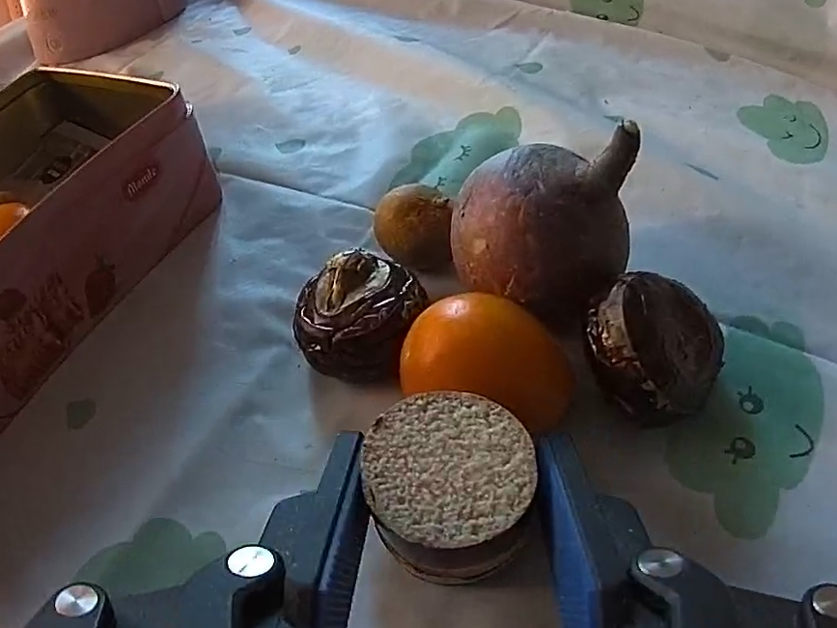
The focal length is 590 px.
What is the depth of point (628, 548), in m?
0.08
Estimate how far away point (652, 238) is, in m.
0.18
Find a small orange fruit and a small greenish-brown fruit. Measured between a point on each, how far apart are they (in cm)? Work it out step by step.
Small orange fruit: at (477, 342), depth ≈ 12.5 cm
Small greenish-brown fruit: at (412, 219), depth ≈ 16.6 cm
Difference in the image plane ≈ 3.5 cm
Depth difference = 16.6 - 12.5 = 4.1 cm
Total distance = sqrt(difference in the image plane^2 + depth difference^2) = sqrt(3.5^2 + 4.1^2) = 5.4 cm
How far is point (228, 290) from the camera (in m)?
0.18
